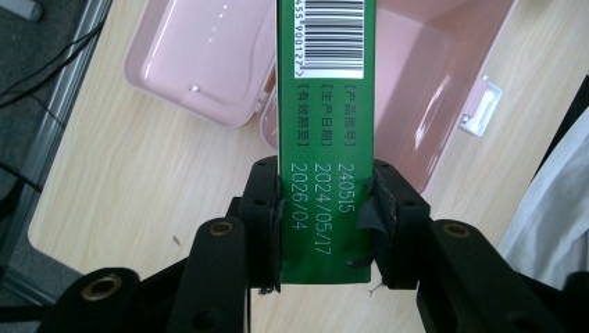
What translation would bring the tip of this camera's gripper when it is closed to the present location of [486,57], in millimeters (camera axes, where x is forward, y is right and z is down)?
(134, 149, -98)

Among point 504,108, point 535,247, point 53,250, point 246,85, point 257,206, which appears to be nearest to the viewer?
point 257,206

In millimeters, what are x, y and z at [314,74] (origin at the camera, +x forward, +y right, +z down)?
(90, 6, -28)

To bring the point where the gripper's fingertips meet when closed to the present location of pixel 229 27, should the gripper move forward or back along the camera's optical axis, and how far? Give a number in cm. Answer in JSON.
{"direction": "forward", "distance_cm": 19.5}

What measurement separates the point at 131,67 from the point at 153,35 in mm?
42

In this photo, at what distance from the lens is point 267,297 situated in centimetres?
40.9

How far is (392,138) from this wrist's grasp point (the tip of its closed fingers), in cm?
29.4

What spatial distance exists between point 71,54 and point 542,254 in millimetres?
1459

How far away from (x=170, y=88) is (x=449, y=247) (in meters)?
0.320

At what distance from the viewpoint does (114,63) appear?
0.423 metres

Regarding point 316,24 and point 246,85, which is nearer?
point 316,24

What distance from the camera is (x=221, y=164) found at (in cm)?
40.9

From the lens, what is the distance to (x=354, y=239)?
94mm

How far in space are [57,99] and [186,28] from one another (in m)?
1.127

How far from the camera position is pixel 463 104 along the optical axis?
25.4 cm

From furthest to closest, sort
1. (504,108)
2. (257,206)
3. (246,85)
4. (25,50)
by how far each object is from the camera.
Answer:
(25,50)
(504,108)
(246,85)
(257,206)

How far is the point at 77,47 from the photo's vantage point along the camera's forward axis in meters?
1.108

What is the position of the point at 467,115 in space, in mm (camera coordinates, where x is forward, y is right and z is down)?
(252, 146, -43)

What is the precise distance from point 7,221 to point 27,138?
1.098 ft

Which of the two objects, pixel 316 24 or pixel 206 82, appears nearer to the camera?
pixel 316 24

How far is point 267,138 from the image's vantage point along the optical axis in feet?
0.903

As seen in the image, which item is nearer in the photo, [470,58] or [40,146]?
[470,58]

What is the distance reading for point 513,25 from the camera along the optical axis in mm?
358

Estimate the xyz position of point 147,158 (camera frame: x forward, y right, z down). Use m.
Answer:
(0.422, -0.206, -0.011)

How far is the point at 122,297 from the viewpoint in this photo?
0.054m

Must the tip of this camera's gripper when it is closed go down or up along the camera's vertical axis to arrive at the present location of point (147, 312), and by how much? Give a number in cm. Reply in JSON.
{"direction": "down", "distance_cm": 2.3}

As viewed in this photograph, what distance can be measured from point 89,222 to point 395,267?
487mm
